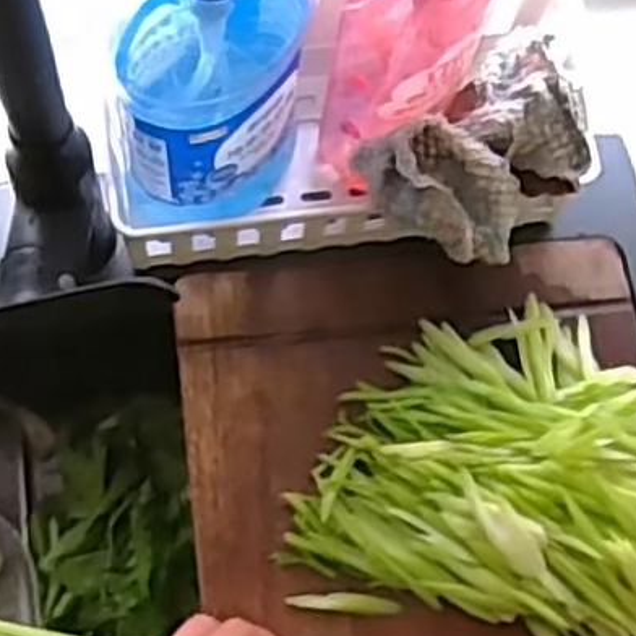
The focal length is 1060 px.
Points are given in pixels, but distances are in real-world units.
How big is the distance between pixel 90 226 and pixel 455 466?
0.224 metres

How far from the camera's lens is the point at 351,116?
55.6 centimetres

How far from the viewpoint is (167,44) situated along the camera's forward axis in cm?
49.6

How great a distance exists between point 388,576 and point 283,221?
0.650ft

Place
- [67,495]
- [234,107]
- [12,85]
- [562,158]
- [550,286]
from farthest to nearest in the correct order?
1. [67,495]
2. [550,286]
3. [562,158]
4. [234,107]
5. [12,85]

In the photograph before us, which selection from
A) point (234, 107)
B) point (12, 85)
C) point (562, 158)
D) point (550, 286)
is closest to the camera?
point (12, 85)

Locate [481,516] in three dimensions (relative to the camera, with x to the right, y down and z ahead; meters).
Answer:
(0.081, 0.099, 0.537)

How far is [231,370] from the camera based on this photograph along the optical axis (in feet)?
1.907

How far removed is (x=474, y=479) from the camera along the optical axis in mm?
549

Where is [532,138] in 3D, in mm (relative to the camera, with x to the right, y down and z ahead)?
(108, -90, 535)

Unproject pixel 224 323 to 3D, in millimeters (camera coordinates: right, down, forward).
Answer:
(-52, 3, 590)

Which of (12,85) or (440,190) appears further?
(440,190)

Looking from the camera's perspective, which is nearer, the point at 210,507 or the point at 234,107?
the point at 234,107

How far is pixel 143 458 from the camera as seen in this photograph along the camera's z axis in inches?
28.88

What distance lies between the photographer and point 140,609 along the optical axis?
0.663m

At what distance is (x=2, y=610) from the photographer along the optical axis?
2.308 feet

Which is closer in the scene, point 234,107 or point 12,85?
point 12,85

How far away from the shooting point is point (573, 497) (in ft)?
1.788

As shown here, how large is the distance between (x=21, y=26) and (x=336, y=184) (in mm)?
260

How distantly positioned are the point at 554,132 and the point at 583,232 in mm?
111

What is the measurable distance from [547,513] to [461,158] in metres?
0.185

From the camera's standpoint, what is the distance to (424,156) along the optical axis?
543 mm

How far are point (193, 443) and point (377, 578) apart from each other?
0.118 metres
